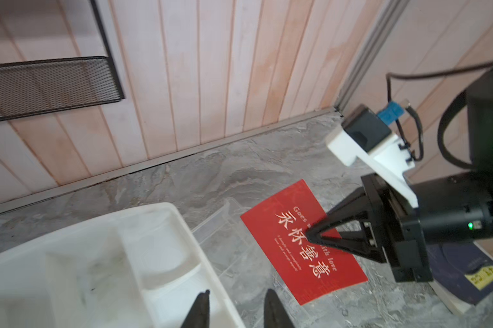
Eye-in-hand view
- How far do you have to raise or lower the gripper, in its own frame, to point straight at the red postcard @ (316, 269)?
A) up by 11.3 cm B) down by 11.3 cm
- B)
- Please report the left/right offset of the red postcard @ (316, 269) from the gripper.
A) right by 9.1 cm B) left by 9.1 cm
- A)
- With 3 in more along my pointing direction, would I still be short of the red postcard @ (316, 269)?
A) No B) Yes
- B)
